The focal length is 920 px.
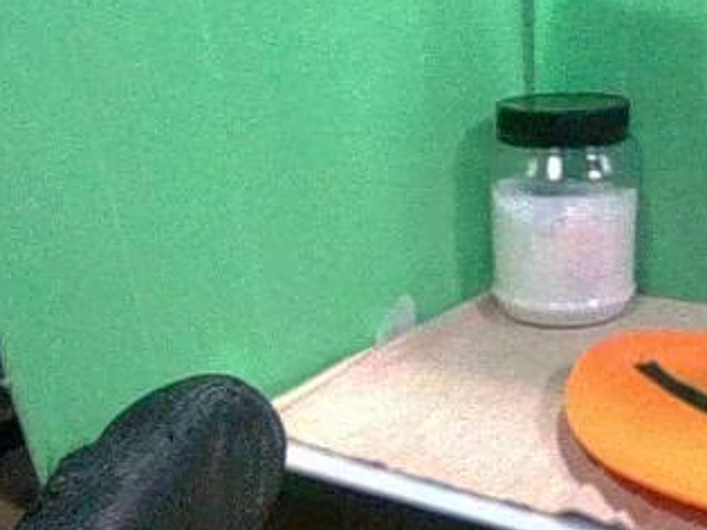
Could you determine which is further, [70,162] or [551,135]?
[551,135]

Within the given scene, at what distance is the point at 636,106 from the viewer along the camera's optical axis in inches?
26.02

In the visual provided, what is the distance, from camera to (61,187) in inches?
18.13

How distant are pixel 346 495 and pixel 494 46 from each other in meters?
0.361

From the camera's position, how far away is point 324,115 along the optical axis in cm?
56.8

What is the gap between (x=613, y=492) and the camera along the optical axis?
0.427 metres

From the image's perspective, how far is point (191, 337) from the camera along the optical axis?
1.698 ft

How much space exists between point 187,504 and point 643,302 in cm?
63.3

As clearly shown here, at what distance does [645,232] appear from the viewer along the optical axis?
26.60 inches

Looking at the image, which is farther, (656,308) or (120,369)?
(656,308)

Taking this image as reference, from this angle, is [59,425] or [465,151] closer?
[59,425]

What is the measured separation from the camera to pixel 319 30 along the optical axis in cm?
55.8

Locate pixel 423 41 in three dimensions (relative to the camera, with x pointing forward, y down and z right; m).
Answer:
(0.624, -0.147, 0.048)

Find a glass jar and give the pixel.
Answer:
(564,212)

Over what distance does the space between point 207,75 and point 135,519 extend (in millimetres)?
455

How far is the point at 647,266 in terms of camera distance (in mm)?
680

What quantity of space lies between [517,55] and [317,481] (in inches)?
14.71

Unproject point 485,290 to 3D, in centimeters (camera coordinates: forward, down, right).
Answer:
(69.8, 2.0, 10.2)
